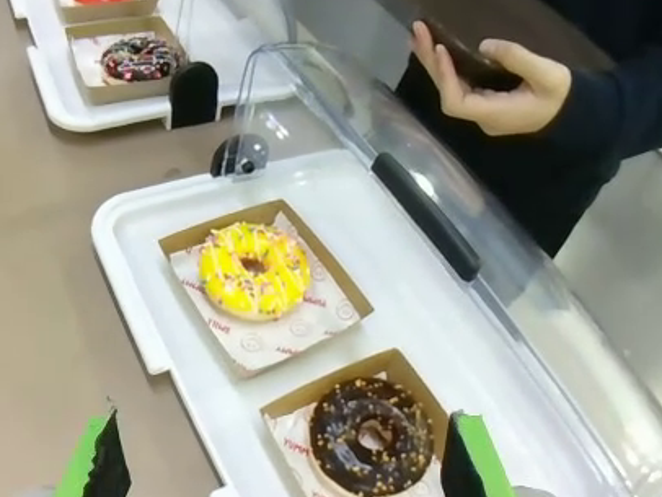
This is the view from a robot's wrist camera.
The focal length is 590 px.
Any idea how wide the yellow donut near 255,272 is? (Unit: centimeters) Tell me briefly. 9.1 cm or so.
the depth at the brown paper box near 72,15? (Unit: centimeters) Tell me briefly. Its depth is about 72.1 cm.
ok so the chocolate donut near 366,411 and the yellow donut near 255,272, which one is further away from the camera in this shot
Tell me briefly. The yellow donut lies farther out.
